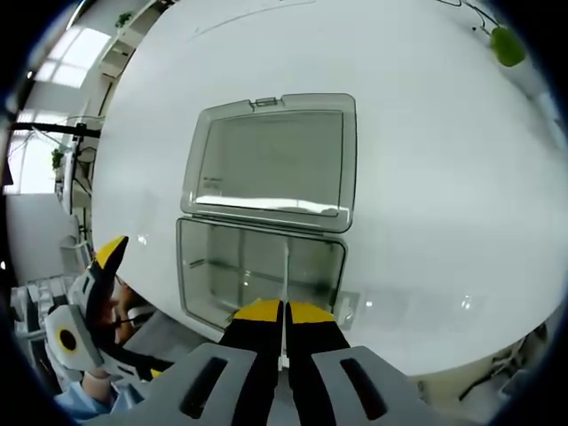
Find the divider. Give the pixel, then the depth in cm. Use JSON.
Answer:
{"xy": [286, 261], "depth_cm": 18.1}

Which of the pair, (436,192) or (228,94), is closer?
(436,192)

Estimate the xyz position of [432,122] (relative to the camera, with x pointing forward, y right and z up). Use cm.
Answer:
(12.9, 15.1, 9.8)

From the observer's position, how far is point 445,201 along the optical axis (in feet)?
0.434

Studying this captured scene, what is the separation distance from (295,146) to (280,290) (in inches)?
5.58

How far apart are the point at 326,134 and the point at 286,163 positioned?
4.2 centimetres

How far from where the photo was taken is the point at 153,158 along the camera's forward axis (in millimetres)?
246

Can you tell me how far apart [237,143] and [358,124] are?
0.118 m

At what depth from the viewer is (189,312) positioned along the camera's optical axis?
0.578ft

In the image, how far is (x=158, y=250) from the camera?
0.250 meters

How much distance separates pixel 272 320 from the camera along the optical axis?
86mm

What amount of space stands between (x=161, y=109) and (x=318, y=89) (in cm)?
27.6

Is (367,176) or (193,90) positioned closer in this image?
(367,176)

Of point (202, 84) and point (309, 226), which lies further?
point (202, 84)

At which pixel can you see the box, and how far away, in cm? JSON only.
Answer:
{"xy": [191, 267], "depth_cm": 18.9}

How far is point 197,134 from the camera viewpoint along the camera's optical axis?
0.176 metres

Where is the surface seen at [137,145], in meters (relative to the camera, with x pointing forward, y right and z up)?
(0.268, -0.294, 0.142)

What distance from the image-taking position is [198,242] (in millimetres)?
198

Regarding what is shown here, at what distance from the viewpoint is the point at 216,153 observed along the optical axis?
17.3cm
